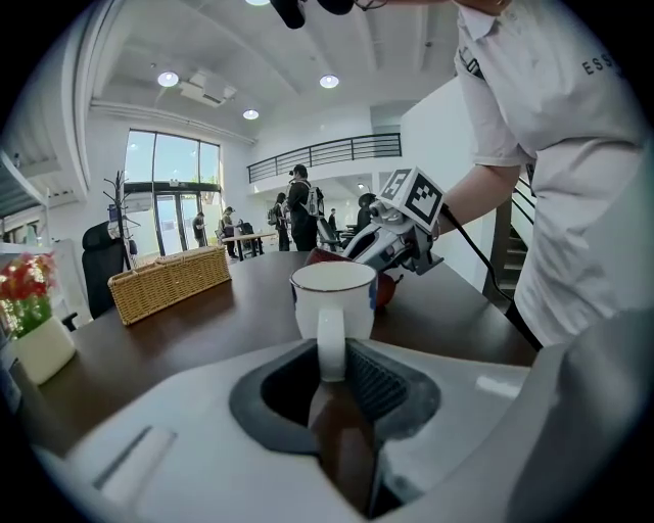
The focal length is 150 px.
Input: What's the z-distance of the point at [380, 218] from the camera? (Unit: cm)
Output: That's 23.1 cm.
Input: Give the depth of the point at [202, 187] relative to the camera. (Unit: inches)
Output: Estimated at 157.3 in.
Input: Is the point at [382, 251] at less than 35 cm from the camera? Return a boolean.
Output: true
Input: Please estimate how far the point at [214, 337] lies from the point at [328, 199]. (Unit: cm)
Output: I get 587.6 cm.
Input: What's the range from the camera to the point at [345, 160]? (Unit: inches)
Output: Maybe 163.3 in.
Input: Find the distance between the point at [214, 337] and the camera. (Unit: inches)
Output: That's 6.9 in.
